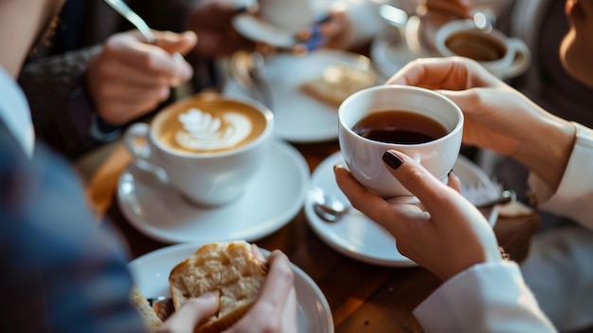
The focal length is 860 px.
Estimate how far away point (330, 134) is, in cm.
82.3
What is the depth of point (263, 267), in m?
0.613
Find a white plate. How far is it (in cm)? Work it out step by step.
Location: (360, 226)
Endpoints: (313, 228), (494, 211)
Size in pixels = √((494 − 313)² + (228 − 211)²) = 182 px
Real size ≈ 15.0 cm
Depth = focal length × real size / size in pixels = 860 × 15.0 / 182 = 70.9 cm
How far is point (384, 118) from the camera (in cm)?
64.4
